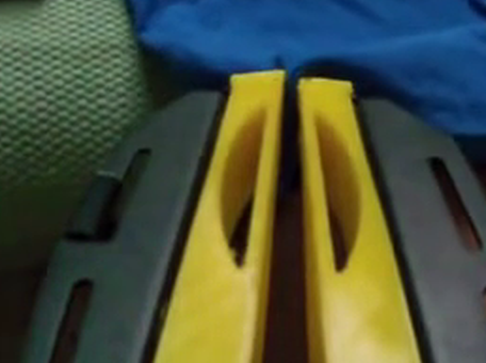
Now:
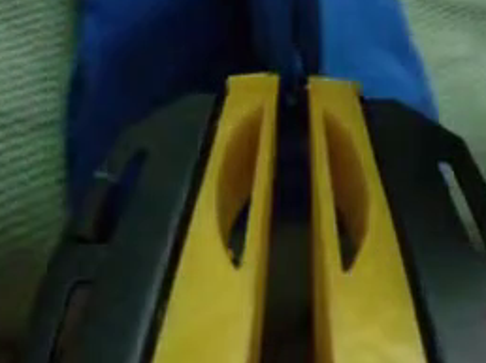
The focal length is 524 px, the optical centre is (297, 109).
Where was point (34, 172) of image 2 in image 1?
[129, 84]
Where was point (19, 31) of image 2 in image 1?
out of view
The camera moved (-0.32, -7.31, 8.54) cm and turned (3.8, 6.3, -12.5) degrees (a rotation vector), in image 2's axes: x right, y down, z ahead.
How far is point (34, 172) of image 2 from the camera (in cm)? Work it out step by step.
Same point in image 1: (129, 84)
Lens distortion: too large to triangulate
Depth ≈ 33.7 cm
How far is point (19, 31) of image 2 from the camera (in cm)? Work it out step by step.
Same point in image 1: out of view, so can't triangulate
Depth ≈ 36.8 cm
